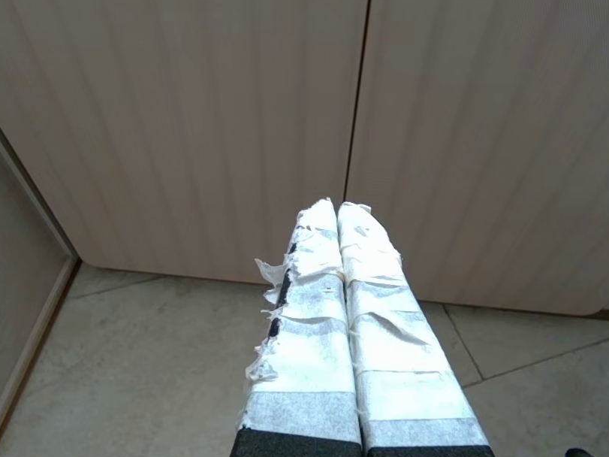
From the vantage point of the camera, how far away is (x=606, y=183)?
55.9cm

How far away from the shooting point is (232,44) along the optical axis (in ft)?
1.52

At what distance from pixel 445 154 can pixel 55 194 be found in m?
0.52

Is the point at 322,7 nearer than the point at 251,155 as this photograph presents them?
Yes

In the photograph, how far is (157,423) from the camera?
71.7 cm

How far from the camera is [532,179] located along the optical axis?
566 mm

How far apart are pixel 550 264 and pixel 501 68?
0.35m

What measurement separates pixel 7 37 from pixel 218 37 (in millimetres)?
211

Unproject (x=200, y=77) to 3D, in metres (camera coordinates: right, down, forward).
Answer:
(-0.105, -0.150, 0.495)

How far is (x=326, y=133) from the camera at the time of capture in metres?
0.54

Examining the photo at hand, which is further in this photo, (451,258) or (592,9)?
(451,258)

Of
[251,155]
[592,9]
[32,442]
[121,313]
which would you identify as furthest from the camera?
[121,313]

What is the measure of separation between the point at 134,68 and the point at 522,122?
15.45 inches

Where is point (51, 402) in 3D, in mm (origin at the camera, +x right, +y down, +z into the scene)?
(-389, 267, 732)

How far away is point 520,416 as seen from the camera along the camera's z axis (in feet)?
2.42

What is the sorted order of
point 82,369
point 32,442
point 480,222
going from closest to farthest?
point 480,222 < point 32,442 < point 82,369

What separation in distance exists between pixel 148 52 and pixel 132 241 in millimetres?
355

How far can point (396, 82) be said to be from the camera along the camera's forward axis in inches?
18.89

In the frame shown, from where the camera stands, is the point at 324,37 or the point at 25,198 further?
the point at 25,198

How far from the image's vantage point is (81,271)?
883mm

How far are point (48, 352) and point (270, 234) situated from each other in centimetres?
42.5

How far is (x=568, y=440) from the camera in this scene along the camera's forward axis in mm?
720

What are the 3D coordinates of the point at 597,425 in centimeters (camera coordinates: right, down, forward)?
(44.1, 29.8, 73.2)
